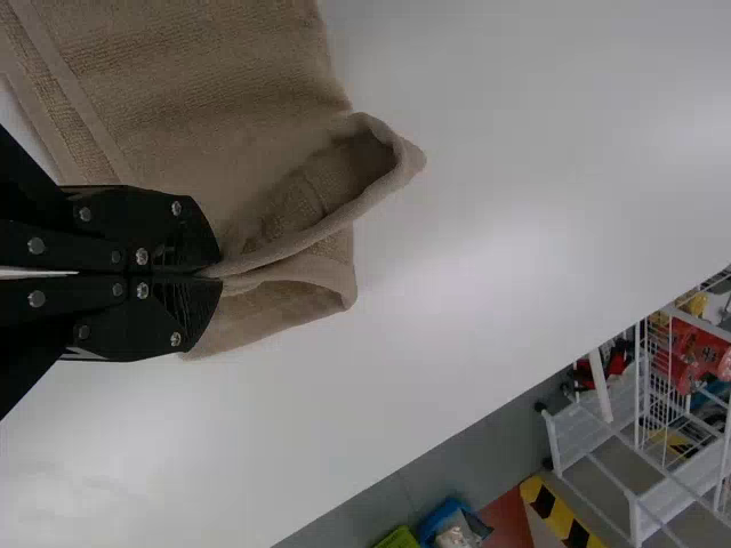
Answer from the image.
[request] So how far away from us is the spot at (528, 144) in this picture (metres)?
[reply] The camera is separated from the spot at (528, 144) by 0.399 metres.
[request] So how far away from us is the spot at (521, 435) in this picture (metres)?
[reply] The camera is separated from the spot at (521, 435) by 1.909 metres.
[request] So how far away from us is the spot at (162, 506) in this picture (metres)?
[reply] The camera is separated from the spot at (162, 506) by 0.382 metres.
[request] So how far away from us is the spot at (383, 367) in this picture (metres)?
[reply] The camera is separated from the spot at (383, 367) by 0.423 metres.
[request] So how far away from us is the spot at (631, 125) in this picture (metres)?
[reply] The camera is separated from the spot at (631, 125) by 0.437 metres.
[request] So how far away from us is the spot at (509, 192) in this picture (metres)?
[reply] The camera is separated from the spot at (509, 192) by 0.410 metres.
